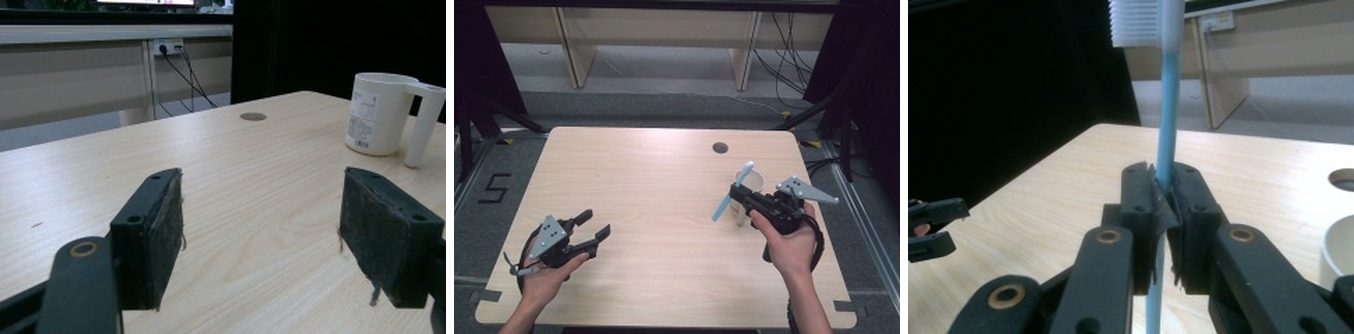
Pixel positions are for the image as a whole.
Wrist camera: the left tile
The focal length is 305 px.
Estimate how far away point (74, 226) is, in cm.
26.2
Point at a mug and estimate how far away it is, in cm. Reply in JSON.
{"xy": [379, 111], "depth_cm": 37.1}
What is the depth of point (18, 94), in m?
1.283
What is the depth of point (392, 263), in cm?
7.5
